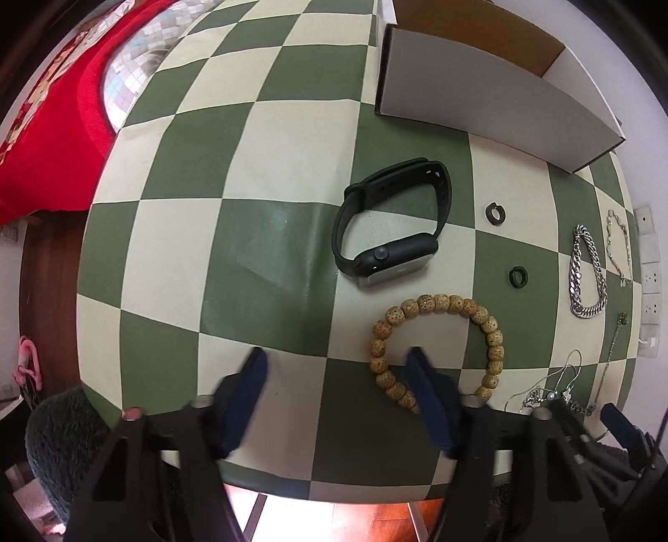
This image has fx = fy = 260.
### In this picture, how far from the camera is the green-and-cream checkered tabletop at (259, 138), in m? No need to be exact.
0.14 metres

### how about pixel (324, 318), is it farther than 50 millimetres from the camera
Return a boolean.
true

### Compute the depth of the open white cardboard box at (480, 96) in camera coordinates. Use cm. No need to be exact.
10 centimetres

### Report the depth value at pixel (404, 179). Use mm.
124 millimetres

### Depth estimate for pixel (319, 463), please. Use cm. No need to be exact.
12 centimetres

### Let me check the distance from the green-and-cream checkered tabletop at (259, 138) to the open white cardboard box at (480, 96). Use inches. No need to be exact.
6 inches

